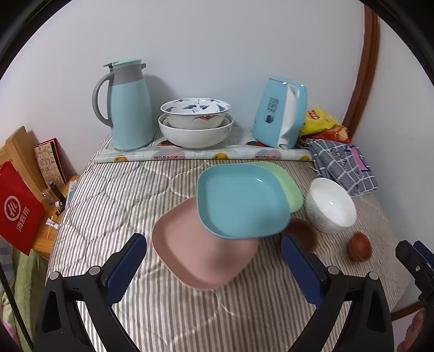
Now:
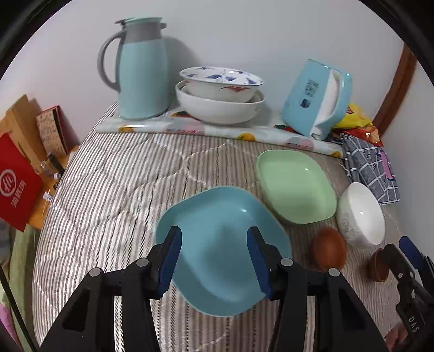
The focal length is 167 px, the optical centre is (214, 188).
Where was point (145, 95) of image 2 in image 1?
[134, 129]
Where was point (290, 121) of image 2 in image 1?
[259, 136]
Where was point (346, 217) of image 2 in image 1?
[311, 208]
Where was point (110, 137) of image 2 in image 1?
[107, 167]
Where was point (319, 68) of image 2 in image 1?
[278, 85]
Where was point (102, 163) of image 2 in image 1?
[104, 188]
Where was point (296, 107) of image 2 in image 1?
[262, 123]
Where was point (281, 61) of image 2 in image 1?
[247, 83]
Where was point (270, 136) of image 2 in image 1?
[240, 152]
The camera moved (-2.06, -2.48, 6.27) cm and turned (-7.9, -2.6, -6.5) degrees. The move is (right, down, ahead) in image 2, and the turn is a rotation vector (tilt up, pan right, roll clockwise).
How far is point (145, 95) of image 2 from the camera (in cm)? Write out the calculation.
Match in image 1: (134, 129)
Lens distortion: too large to triangulate
Depth by eye ~ 29.2 cm
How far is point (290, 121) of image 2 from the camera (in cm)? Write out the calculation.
Match in image 1: (259, 136)
Lens distortion: too large to triangulate
Depth by eye ~ 36.9 cm
